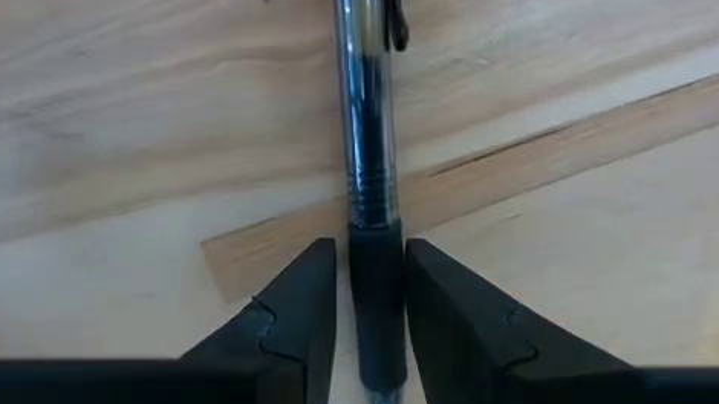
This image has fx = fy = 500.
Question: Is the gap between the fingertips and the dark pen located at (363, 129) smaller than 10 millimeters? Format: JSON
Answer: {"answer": false}

